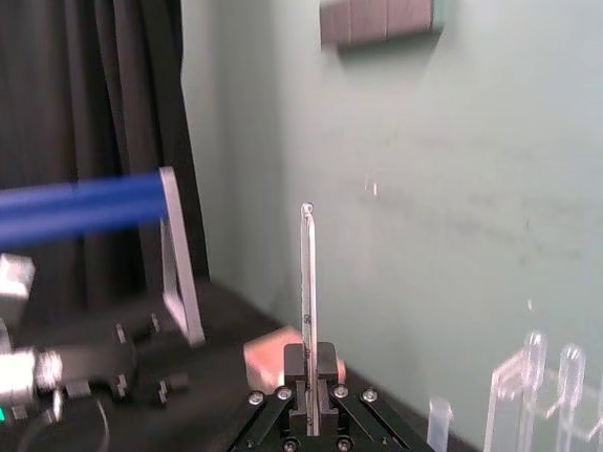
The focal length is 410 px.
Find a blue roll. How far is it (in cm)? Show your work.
Position in the image: (22, 216)
Opposite edges: (65, 184), (71, 237)
Span in pixels = sqrt((71 - 65)^2 + (237 - 184)^2) = 53 px
Actual span: about 7.8 cm
Distance from the camera = focal length * actual span / span in pixels = 410 * 7.8 / 53 = 60.3 cm
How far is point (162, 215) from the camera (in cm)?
66.4
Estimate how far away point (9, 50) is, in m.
1.066
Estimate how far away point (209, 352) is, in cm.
65.6
